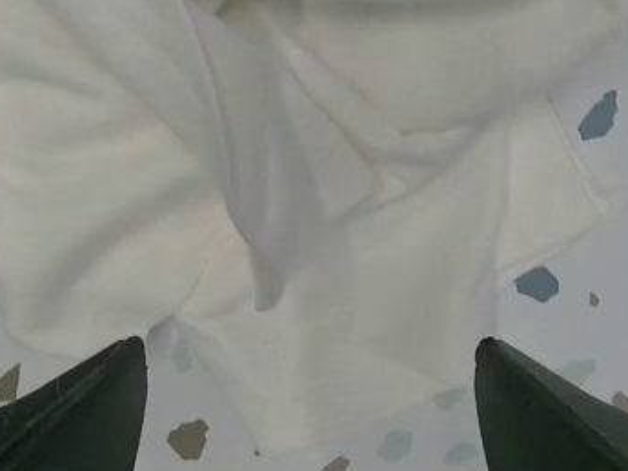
Depth check: which is nearer the camera, point [596, 219] or point [2, 95]?
=> Point [2, 95]
Is it point [430, 302] or point [284, 22] that's farther from the camera?
=> Point [430, 302]
Which is more close to camera, point [326, 453] or point [554, 120]?
=> Point [554, 120]
